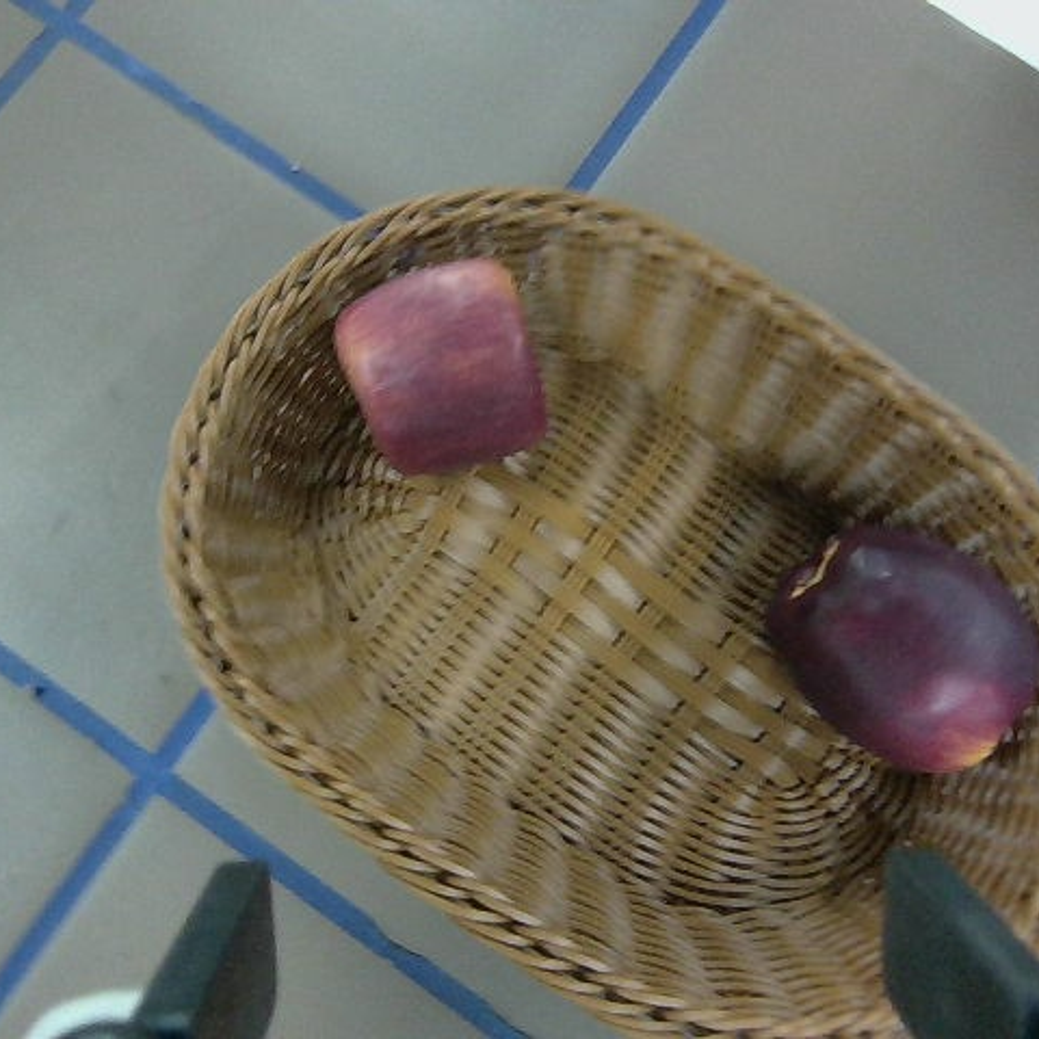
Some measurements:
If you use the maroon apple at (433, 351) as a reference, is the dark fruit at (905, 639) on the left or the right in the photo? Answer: right
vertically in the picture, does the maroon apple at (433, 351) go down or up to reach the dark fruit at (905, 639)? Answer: down
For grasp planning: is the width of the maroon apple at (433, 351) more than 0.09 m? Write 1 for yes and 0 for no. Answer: 0
